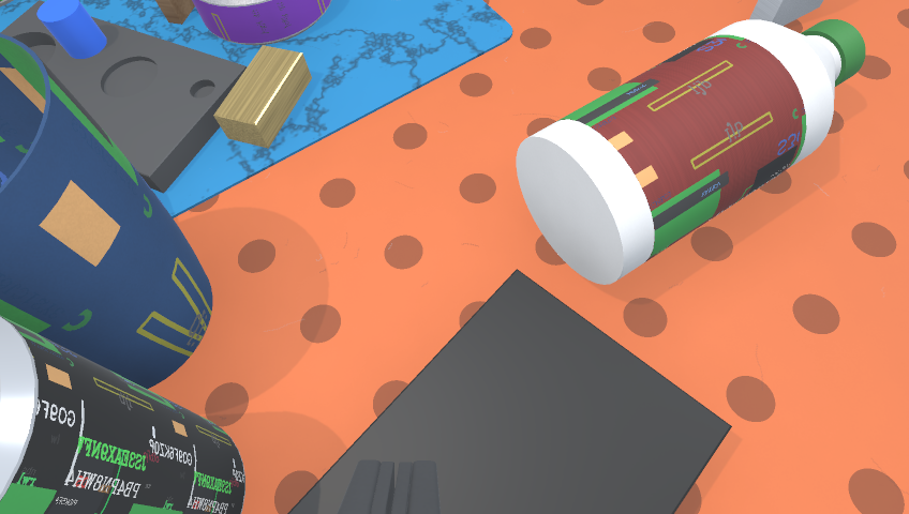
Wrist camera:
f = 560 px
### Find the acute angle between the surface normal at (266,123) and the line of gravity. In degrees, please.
90

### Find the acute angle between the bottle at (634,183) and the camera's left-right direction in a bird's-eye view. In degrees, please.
33

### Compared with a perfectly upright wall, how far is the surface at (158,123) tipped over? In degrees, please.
90

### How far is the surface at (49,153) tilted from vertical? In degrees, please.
0

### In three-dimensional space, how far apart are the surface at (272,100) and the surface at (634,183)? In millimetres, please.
193

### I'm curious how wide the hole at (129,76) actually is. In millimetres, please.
32

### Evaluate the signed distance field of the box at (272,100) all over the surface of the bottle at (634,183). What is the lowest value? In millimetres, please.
136

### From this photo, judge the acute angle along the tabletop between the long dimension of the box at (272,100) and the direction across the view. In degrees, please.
71

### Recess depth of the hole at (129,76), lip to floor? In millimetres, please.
3

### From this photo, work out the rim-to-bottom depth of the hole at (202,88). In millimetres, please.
5

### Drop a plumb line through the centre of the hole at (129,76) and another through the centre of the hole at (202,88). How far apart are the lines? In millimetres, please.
47

